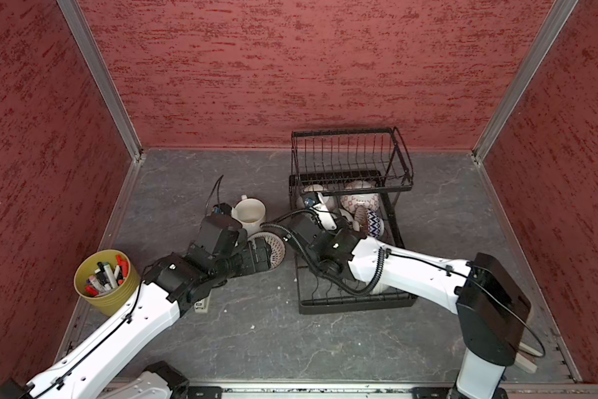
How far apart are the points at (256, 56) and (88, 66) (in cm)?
46.6
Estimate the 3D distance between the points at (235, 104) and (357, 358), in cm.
78.3
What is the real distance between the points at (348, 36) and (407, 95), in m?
0.277
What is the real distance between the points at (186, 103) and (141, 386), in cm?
79.5
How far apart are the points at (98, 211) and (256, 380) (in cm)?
65.2
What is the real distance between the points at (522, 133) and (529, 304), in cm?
74.1
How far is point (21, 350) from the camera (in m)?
0.753
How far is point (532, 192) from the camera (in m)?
1.012
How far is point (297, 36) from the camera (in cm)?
94.6
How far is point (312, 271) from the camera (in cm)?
63.9
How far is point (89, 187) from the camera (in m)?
1.001
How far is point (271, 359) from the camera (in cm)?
81.6
